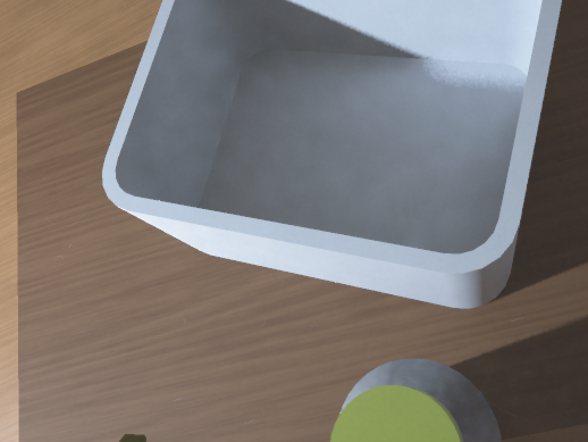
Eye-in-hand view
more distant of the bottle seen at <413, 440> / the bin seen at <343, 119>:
The bin
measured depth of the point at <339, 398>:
0.260m
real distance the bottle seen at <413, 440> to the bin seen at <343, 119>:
0.210m
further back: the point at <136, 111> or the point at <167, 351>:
The point at <167, 351>
